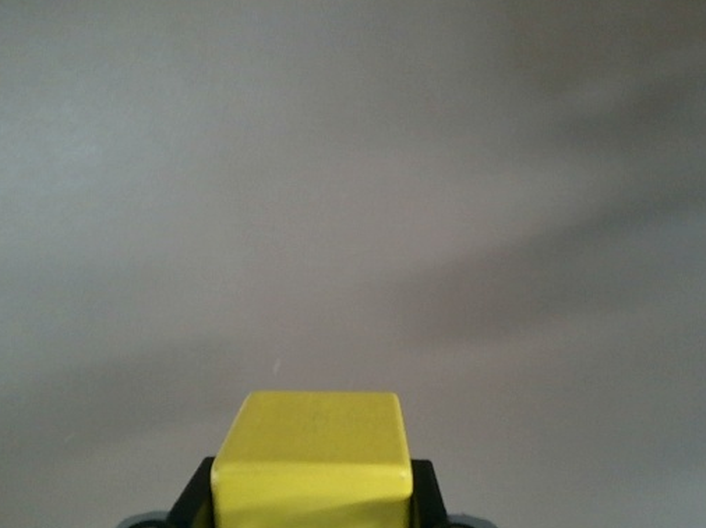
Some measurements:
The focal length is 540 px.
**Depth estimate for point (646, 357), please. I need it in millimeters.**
It's 384 mm away.

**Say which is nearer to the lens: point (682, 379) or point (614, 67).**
Point (614, 67) is the nearer one.

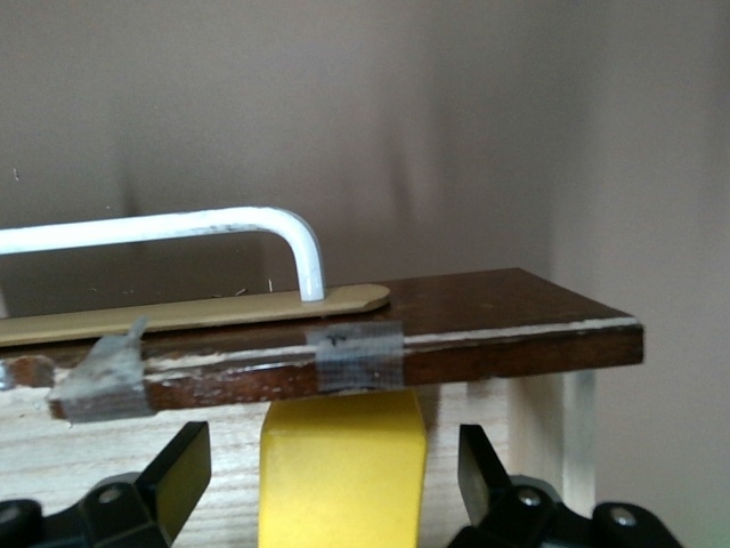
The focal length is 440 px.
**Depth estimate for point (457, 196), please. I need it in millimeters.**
It's 280 mm away.

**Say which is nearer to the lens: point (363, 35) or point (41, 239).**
Point (41, 239) is the nearer one.

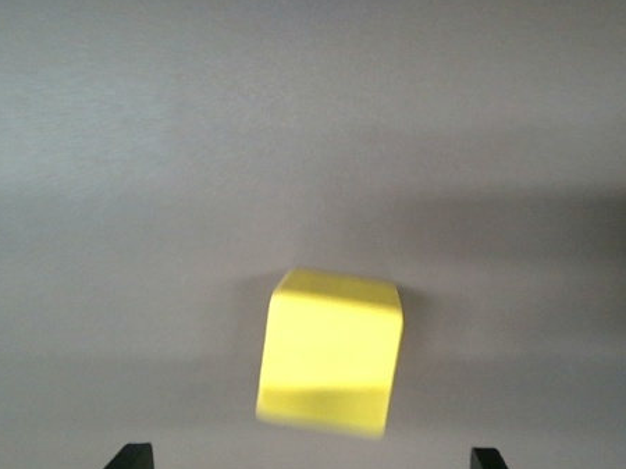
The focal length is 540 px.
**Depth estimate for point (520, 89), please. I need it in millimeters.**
It's 221 mm away.

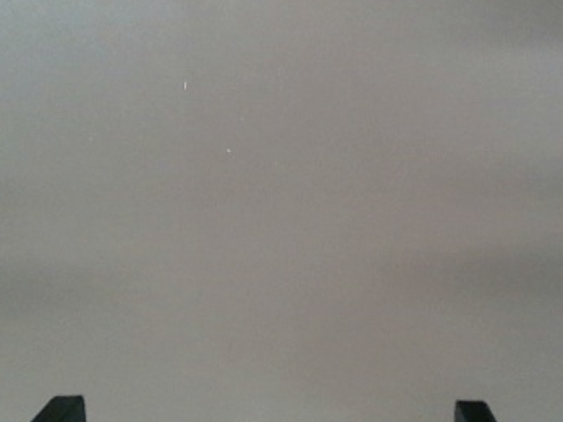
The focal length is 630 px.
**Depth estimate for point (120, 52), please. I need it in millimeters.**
It's 538 mm away.

